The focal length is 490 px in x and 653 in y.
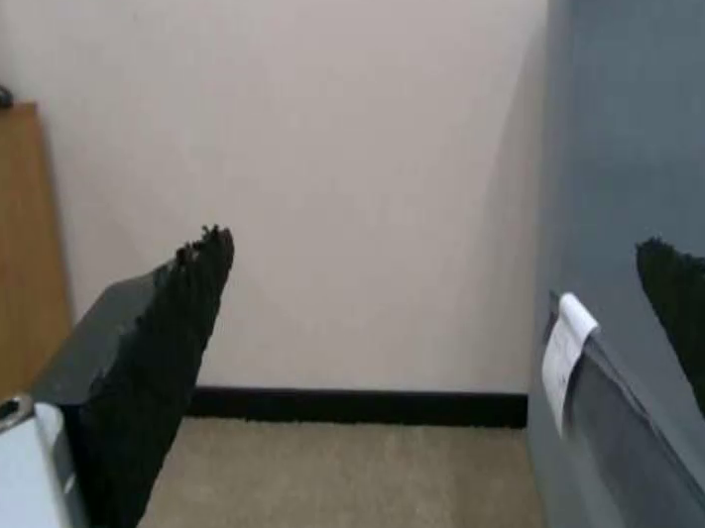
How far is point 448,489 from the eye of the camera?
755mm

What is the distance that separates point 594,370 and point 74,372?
16.28 inches

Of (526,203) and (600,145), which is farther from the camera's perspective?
(526,203)

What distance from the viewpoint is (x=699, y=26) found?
55.1 cm

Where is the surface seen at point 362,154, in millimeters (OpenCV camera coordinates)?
(18, -137, 804)

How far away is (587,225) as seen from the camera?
606mm

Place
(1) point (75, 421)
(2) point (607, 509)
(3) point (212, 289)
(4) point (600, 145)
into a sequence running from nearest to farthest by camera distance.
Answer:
(1) point (75, 421) → (3) point (212, 289) → (2) point (607, 509) → (4) point (600, 145)

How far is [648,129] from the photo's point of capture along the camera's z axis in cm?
57.7

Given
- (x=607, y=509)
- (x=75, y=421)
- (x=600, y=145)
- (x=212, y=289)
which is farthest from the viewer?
(x=600, y=145)

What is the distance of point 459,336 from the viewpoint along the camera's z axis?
0.846m

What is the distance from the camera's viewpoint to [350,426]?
89.7 centimetres

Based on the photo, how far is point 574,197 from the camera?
1.996 feet

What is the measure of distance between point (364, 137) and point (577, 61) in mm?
339

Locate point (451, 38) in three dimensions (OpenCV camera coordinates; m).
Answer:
(0.157, -0.267, 0.746)

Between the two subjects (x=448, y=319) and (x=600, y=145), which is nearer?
(x=600, y=145)

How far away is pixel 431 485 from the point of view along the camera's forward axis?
76.5cm

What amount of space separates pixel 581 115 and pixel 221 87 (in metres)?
0.559

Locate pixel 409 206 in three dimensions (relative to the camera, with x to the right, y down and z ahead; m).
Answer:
(0.097, -0.073, 0.811)

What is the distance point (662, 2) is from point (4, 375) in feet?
3.299

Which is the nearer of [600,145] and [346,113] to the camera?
[600,145]

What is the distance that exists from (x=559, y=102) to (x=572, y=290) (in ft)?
0.740

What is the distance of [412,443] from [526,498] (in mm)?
204

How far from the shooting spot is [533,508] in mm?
713
